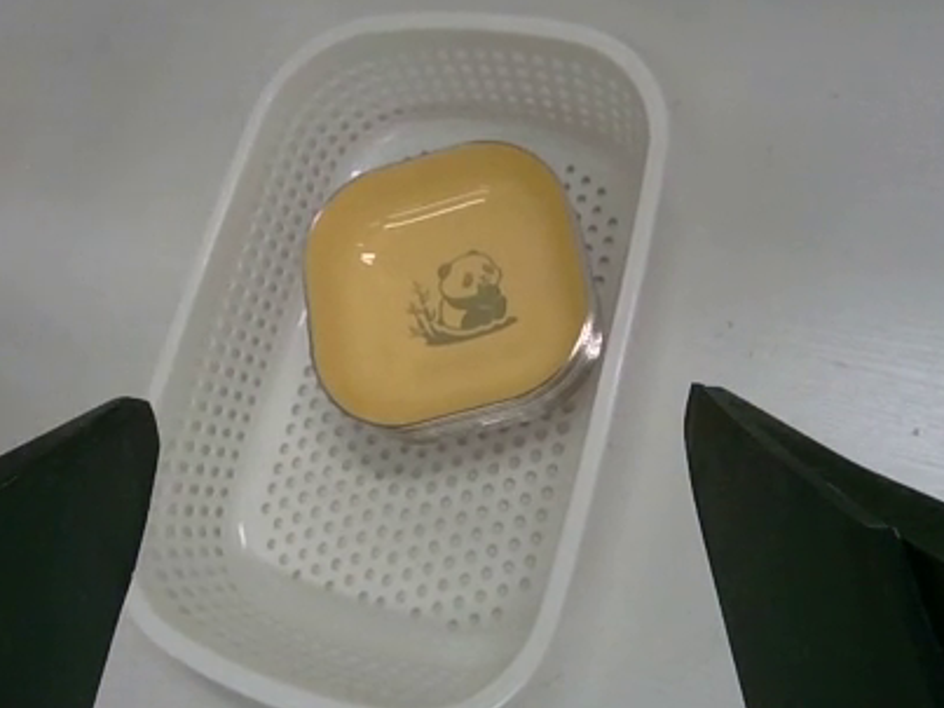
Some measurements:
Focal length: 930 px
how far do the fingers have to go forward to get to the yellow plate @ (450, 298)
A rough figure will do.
24 centimeters

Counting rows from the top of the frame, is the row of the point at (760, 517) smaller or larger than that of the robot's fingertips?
larger

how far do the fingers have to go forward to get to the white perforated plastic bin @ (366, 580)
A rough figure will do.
12 centimeters

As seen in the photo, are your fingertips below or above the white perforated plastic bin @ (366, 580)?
above

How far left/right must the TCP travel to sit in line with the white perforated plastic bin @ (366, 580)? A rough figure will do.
4 centimeters to the left

